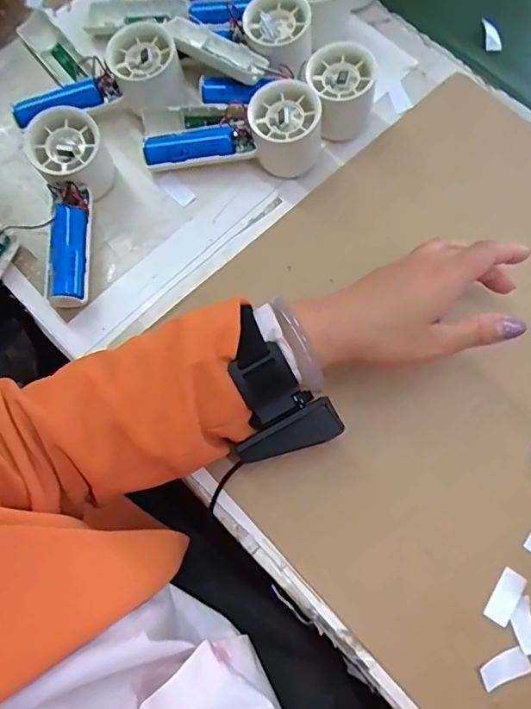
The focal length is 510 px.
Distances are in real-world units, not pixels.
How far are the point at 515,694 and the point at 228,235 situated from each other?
0.387 metres

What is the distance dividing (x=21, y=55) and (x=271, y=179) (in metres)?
0.253

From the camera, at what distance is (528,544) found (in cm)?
35.4

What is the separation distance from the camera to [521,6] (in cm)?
51.6

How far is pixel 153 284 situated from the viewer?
41.8 centimetres

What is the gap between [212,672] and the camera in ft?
0.888

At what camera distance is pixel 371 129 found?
0.463 meters

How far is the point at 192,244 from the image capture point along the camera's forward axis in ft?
1.387

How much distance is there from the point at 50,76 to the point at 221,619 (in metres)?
0.496

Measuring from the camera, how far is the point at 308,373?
0.331m

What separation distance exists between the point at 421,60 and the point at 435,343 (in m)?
0.322

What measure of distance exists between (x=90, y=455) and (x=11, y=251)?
0.198 metres

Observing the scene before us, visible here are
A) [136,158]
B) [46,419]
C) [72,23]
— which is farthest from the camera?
[72,23]

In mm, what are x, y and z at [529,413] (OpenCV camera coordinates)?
(196, 44, 378)

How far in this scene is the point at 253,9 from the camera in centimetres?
43.2

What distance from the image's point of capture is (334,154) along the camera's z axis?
1.488 feet

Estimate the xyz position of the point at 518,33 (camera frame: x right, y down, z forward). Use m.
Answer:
(0.251, -0.319, 0.506)

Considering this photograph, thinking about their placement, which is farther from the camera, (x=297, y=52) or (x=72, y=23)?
(x=72, y=23)

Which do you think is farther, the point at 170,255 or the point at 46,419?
the point at 170,255

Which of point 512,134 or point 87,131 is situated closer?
point 87,131

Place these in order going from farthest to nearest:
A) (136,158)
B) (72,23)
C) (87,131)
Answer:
(72,23), (136,158), (87,131)

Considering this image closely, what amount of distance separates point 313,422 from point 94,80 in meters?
0.340

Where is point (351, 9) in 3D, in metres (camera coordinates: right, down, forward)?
(0.080, -0.321, 0.475)
